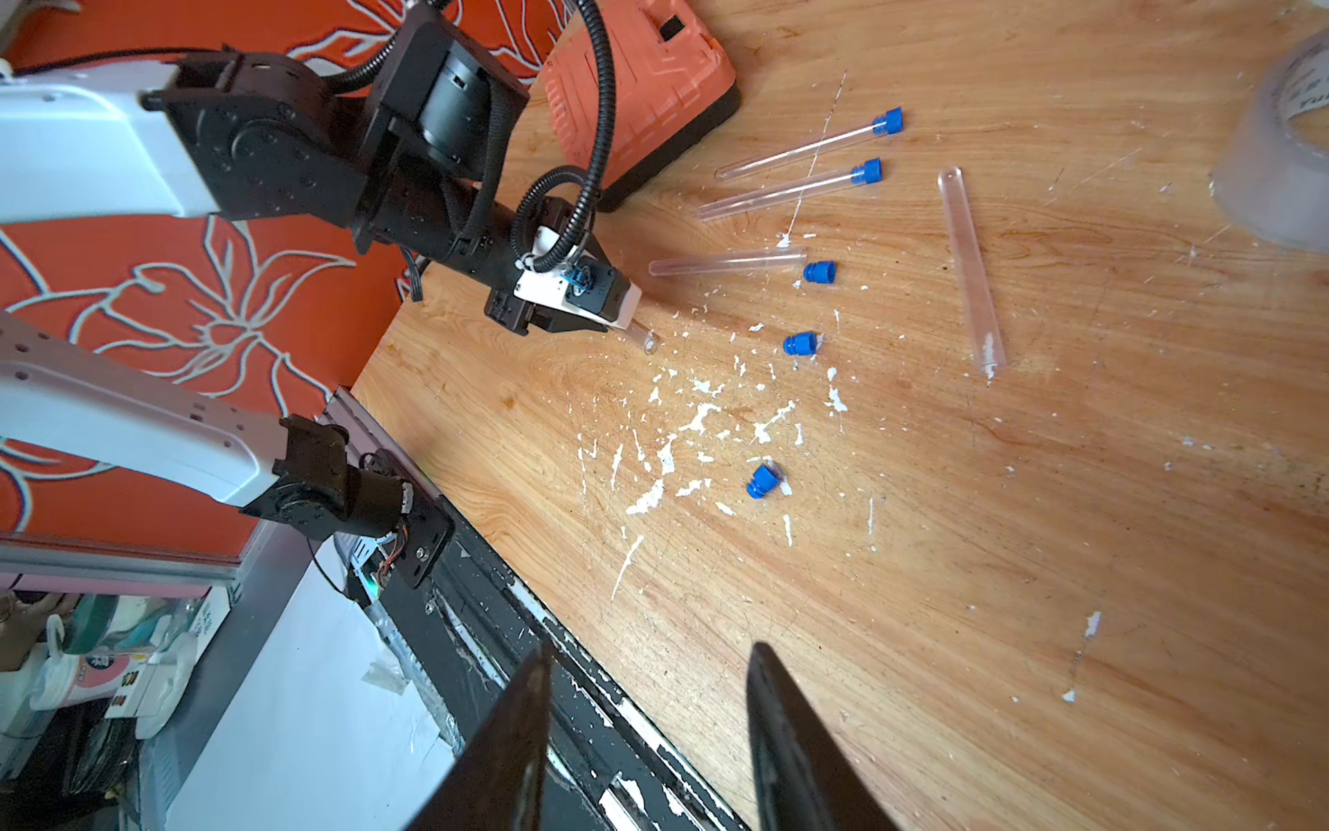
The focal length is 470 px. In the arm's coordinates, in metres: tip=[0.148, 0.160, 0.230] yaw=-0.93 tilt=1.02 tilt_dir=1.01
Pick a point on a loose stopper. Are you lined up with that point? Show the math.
Loose stopper: pixel (818, 271)
Spot straight below the gripper: (845, 659)
Gap right in the image ≈ 0.024 m, ignoring height (the point only appears left of the landing spot because of the viewpoint)
Gap up in the image ≈ 0.243 m
Image right, in the arm's axes = (cos(yaw), sin(yaw)) = (cos(-0.93), sin(-0.93)) = (0.598, -0.802)
Image up, in the arm's axes = (-sin(yaw), cos(yaw)) = (0.802, 0.598)
Move = gap right × image right + gap up × image up = 0.024 × (0.598, -0.802) + 0.243 × (0.802, 0.598) = (0.209, 0.126) m
Target = tip + move = (0.148, 0.160) + (0.209, 0.126) = (0.357, 0.286) m
Length of the move = √(0.209² + 0.126²) = 0.244 m
Lined up (within 0.02 m)? 0.244 ≥ 0.02, so no
